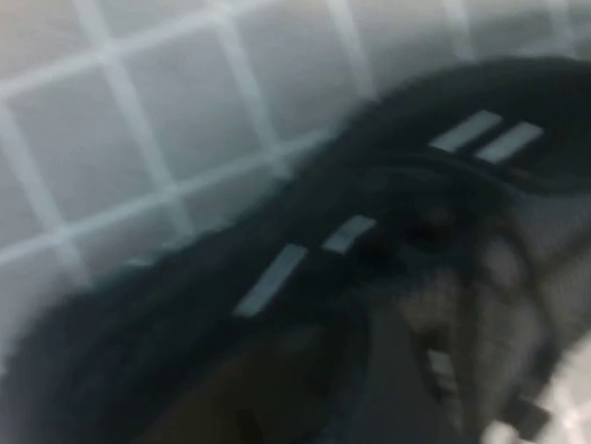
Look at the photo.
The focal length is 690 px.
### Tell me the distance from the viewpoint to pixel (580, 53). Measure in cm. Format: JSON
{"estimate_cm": 26.4}

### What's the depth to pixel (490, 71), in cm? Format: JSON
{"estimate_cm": 24.5}

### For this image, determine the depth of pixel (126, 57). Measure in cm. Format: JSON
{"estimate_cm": 22.2}

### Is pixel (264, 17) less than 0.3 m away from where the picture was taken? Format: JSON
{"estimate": true}

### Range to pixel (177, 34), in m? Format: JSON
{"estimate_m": 0.225}

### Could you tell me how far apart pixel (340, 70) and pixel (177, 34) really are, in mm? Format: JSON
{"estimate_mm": 57}

